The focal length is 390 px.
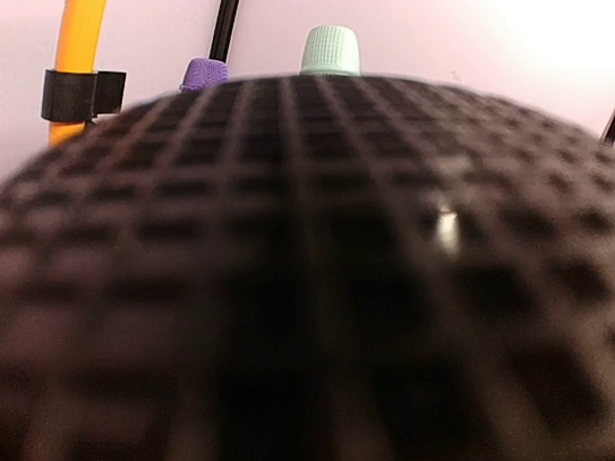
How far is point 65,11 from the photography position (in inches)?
8.90

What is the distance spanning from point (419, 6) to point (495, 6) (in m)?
0.147

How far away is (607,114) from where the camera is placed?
1.882 ft

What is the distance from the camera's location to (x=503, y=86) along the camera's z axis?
0.637 meters

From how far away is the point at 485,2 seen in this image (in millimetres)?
587

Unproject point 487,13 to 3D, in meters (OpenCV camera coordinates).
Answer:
(0.335, -0.406, 0.593)

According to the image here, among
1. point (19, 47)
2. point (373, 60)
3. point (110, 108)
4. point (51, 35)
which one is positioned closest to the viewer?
point (110, 108)

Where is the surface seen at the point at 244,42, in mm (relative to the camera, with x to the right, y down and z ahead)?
(-141, -414, 783)

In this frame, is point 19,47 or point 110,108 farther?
point 19,47

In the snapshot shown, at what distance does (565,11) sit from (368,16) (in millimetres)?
390

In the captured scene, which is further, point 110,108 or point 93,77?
point 110,108

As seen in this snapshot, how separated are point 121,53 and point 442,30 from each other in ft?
1.891

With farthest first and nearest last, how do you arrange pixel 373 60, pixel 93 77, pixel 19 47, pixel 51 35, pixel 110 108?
pixel 373 60, pixel 51 35, pixel 19 47, pixel 110 108, pixel 93 77

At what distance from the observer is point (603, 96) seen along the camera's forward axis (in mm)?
565

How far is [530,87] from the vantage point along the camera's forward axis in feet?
2.026

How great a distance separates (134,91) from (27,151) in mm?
238

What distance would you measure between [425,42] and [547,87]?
25.2 cm

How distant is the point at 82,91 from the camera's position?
253mm

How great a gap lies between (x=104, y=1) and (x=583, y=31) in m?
0.766

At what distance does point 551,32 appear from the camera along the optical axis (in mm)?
561

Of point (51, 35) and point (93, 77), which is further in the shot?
point (51, 35)

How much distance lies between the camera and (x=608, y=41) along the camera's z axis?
52.1 centimetres

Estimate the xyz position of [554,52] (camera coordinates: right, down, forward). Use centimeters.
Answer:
(46.2, -33.3, 57.3)
